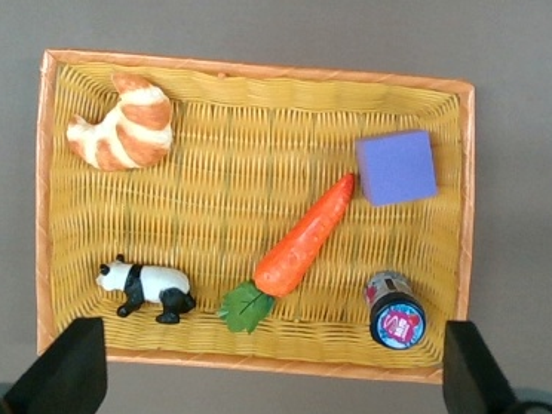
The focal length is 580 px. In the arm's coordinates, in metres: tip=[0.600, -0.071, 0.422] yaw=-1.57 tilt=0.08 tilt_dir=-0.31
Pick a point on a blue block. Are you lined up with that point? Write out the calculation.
Blue block: pixel (396, 163)
Going straight down, the gripper lands at: (290, 195)
Error right in the picture: about 0.097 m
Error up in the picture: about 0.034 m
Picture right, in the arm's axes = (cos(yaw), sin(yaw)) = (cos(-1.57), sin(-1.57)) = (0.001, -1.000)
Picture up, in the arm's axes = (-sin(yaw), cos(yaw)) = (1.000, 0.001)
Move = error right * picture right + error up * picture up = 0.097 * (0.001, -1.000) + 0.034 * (1.000, 0.001) = (0.034, -0.097) m
Goal = tip + move = (0.600, -0.071) + (0.034, -0.097) = (0.634, -0.168) m
Distance to move = sqrt(0.034^2 + (-0.097)^2) = 0.103 m
Lined up (within 0.02 m)? 0.103 >= 0.02, so no
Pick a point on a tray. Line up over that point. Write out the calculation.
Tray: pixel (264, 134)
Going straight down, the gripper lands at: (290, 195)
Error right in the picture: about -0.025 m
Error up in the picture: about 0.062 m
Picture right, in the arm's axes = (cos(yaw), sin(yaw)) = (cos(-1.57), sin(-1.57)) = (0.001, -1.000)
Picture up, in the arm's axes = (-sin(yaw), cos(yaw)) = (1.000, 0.001)
Move = error right * picture right + error up * picture up = -0.025 * (0.001, -1.000) + 0.062 * (1.000, 0.001) = (0.062, 0.025) m
Goal = tip + move = (0.600, -0.071) + (0.062, 0.025) = (0.662, -0.046) m
Distance to move = sqrt(0.062^2 + 0.025^2) = 0.067 m
Lined up before the move (within 0.02 m)? 0.067 >= 0.02, so no
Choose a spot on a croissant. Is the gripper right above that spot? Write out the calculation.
Croissant: pixel (132, 137)
Going straight down, the gripper lands at: (290, 195)
Error right in the picture: about -0.144 m
Error up in the picture: about 0.062 m
Picture right, in the arm's axes = (cos(yaw), sin(yaw)) = (cos(-1.57), sin(-1.57)) = (0.001, -1.000)
Picture up, in the arm's axes = (-sin(yaw), cos(yaw)) = (1.000, 0.001)
Move = error right * picture right + error up * picture up = -0.144 * (0.001, -1.000) + 0.062 * (1.000, 0.001) = (0.062, 0.144) m
Goal = tip + move = (0.600, -0.071) + (0.062, 0.144) = (0.662, 0.073) m
Distance to move = sqrt(0.062^2 + 0.144^2) = 0.157 m
Lined up (within 0.02 m)? 0.157 >= 0.02, so no
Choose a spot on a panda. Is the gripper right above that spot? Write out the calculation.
Panda: pixel (159, 285)
Going straight down, the gripper lands at: (290, 195)
Error right in the picture: about -0.127 m
Error up in the picture: about -0.081 m
Picture right, in the arm's axes = (cos(yaw), sin(yaw)) = (cos(-1.57), sin(-1.57)) = (0.001, -1.000)
Picture up, in the arm's axes = (-sin(yaw), cos(yaw)) = (1.000, 0.001)
Move = error right * picture right + error up * picture up = -0.127 * (0.001, -1.000) + (-0.081) * (1.000, 0.001) = (-0.081, 0.127) m
Goal = tip + move = (0.600, -0.071) + (-0.081, 0.127) = (0.519, 0.056) m
Distance to move = sqrt((-0.081)^2 + 0.127^2) = 0.151 m
Lined up (within 0.02 m)? 0.151 >= 0.02, so no
